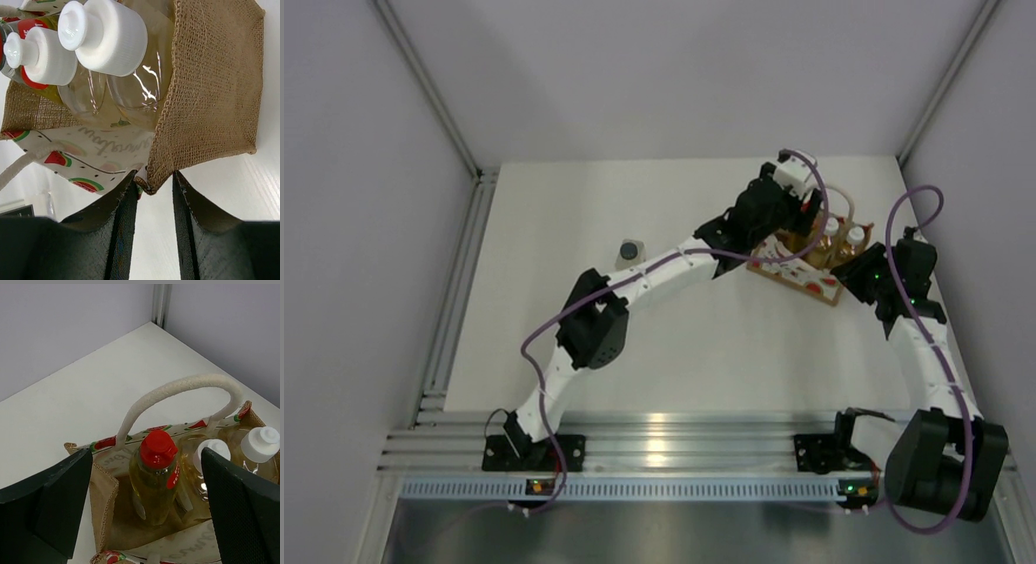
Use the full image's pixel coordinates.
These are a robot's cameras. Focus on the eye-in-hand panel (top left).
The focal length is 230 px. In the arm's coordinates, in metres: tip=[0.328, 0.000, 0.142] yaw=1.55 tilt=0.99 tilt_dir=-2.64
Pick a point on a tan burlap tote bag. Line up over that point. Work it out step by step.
Tan burlap tote bag: pixel (212, 88)
Spot straight below the gripper: (225, 155)
Error right in the picture ~ 0.030 m (as if seen from straight overhead; perspective puts the point's pixel left of the landing spot)
Error up in the picture ~ 0.055 m
Picture right, in the arm's axes = (cos(yaw), sin(yaw)) = (cos(1.55), sin(1.55)) = (0.021, 1.000)
Picture up, in the arm's axes = (-sin(yaw), cos(yaw)) = (-1.000, 0.021)
Move = error right * picture right + error up * picture up = 0.030 * (0.021, 1.000) + 0.055 * (-1.000, 0.021) = (-0.054, 0.031) m
Goal = tip + move = (0.328, 0.000) + (-0.054, 0.031) = (0.274, 0.031) m
Length of the move = sqrt((-0.054)**2 + 0.031**2) = 0.062 m
Already lined up (within 0.02 m)? 0.062 >= 0.02, so no
